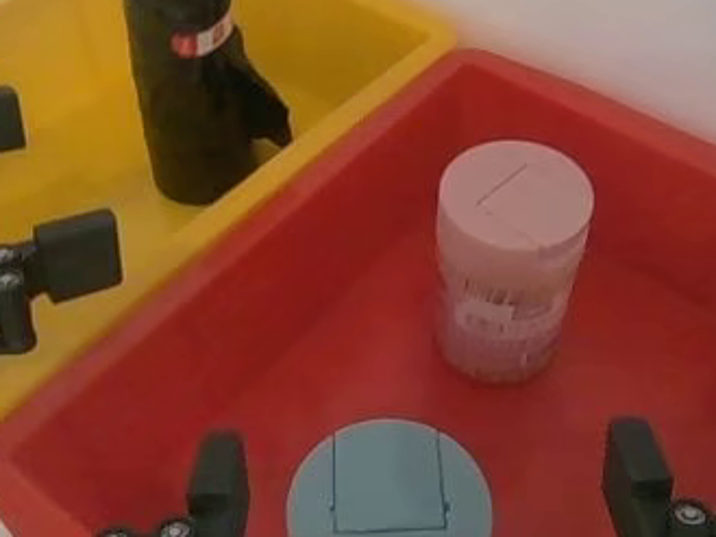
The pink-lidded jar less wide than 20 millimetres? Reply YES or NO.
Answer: NO
